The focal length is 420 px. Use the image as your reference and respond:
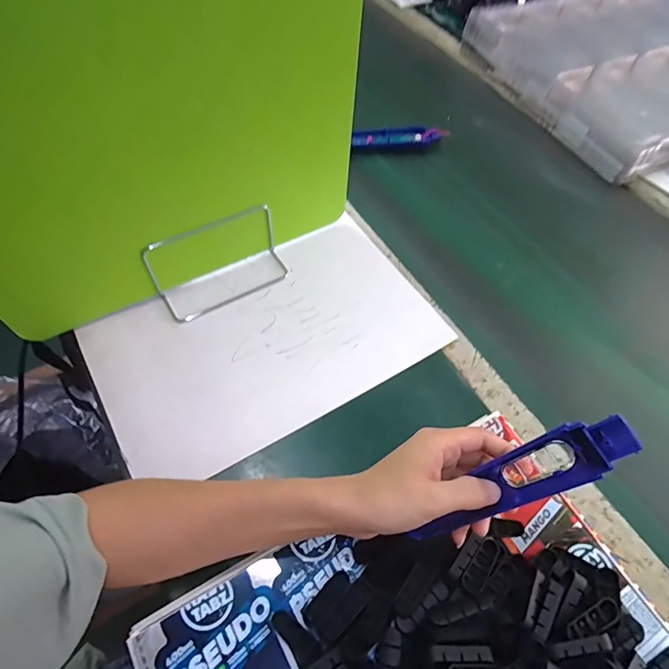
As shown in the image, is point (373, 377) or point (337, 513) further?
point (373, 377)

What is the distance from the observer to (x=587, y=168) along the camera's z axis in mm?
694

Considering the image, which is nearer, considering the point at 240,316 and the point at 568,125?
the point at 240,316

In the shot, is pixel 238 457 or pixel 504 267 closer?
pixel 238 457

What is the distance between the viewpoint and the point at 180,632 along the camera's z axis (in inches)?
12.27

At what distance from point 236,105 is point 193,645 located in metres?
0.448

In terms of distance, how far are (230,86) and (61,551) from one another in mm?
385

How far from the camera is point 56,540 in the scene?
285 mm

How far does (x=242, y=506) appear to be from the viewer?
0.301 metres

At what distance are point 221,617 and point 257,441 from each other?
0.150 m

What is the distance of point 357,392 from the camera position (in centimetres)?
44.8

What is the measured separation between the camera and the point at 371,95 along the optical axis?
0.823 meters

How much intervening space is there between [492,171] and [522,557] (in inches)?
22.42

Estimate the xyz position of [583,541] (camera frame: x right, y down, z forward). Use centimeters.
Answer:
(22.1, 18.5, 36.6)

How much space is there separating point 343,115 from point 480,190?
305 millimetres

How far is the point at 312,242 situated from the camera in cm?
55.3

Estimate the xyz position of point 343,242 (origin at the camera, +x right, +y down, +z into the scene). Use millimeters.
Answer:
(12, -117, 556)

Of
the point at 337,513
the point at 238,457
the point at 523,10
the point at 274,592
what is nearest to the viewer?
the point at 337,513

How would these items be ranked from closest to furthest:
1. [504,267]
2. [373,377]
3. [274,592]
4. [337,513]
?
[337,513] < [274,592] < [373,377] < [504,267]

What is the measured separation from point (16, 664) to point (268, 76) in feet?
1.587

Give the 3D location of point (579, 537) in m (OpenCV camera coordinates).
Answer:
(0.219, 0.182, 0.368)

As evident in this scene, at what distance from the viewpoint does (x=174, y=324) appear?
1.591ft

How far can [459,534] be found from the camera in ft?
1.050
